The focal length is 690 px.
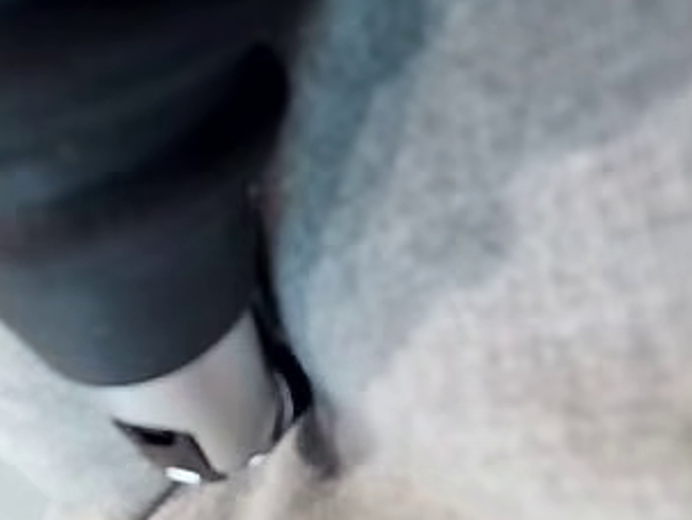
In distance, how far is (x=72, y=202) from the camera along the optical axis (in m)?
0.06

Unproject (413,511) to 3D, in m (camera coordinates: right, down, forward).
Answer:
(0.007, 0.028, 0.078)

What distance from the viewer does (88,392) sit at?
0.300 ft

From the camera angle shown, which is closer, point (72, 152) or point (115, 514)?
point (72, 152)

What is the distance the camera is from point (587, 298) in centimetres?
6.2

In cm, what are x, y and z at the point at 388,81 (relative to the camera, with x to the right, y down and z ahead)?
(0.4, -1.7, 7.0)

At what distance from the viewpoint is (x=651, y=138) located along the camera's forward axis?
2.29 inches

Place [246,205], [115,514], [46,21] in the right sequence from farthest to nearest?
[115,514]
[246,205]
[46,21]

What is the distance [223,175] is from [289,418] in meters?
0.04

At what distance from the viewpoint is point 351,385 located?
0.08 meters

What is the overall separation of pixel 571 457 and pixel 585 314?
0.042 ft

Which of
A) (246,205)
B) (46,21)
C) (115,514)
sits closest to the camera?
(46,21)

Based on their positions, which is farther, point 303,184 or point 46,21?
point 303,184

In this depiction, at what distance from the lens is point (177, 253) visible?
0.229 feet

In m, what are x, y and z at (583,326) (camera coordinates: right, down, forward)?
(0.021, 0.006, 0.063)

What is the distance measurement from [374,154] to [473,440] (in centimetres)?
3.1

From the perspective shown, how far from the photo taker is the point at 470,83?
0.215ft

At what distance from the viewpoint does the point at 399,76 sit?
0.227 ft

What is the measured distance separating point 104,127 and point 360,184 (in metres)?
0.03

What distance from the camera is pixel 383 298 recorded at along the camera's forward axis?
7.7 centimetres

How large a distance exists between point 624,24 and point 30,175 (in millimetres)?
51
